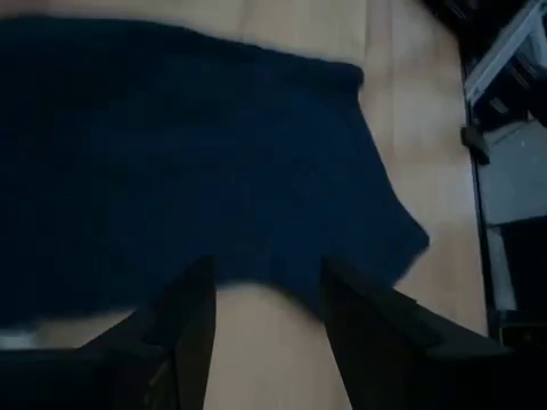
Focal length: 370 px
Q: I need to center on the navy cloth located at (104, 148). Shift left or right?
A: Relative to the end effector, the navy cloth located at (104, 148) falls on the left.
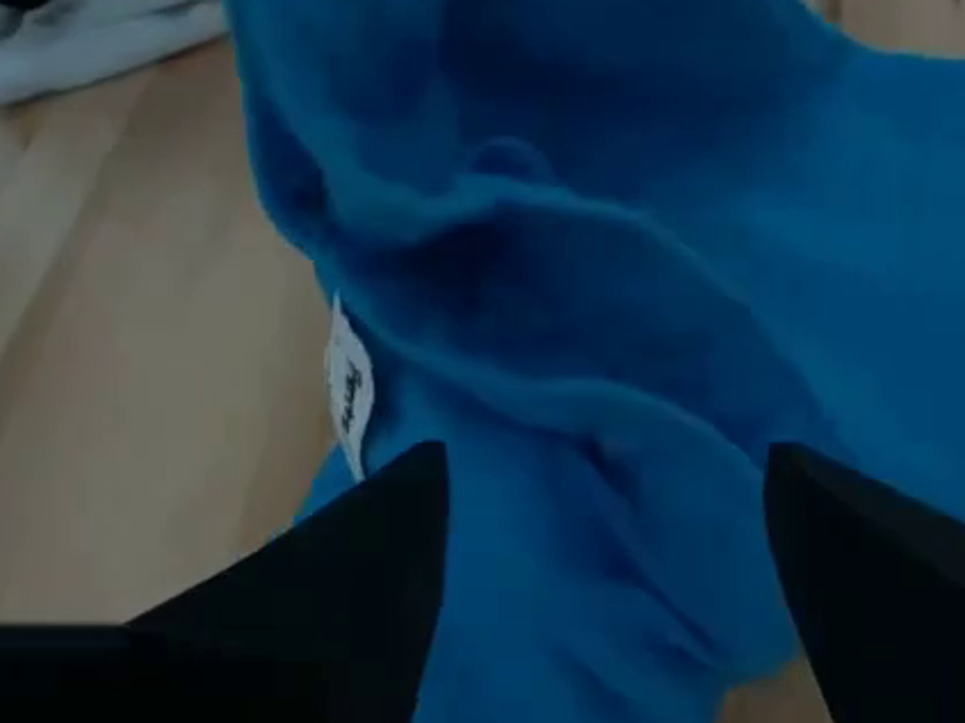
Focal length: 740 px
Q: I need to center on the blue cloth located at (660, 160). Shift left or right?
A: Relative to the end effector, the blue cloth located at (660, 160) falls on the right.
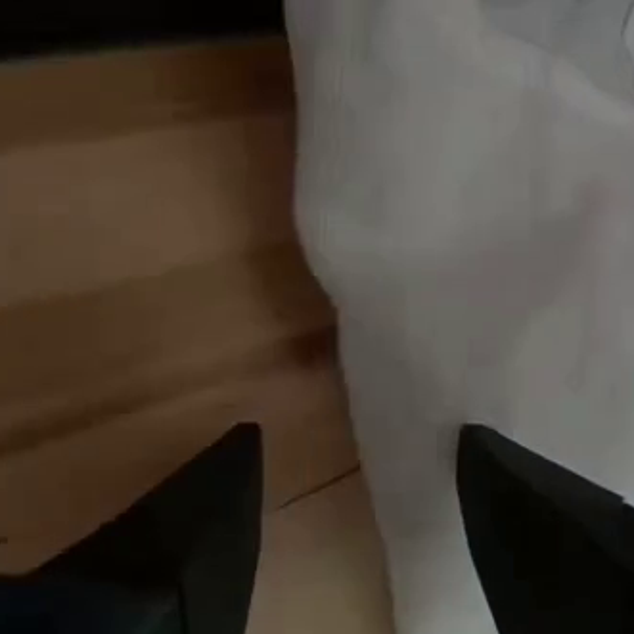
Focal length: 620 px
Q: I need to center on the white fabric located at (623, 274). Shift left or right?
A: Relative to the end effector, the white fabric located at (623, 274) falls on the right.
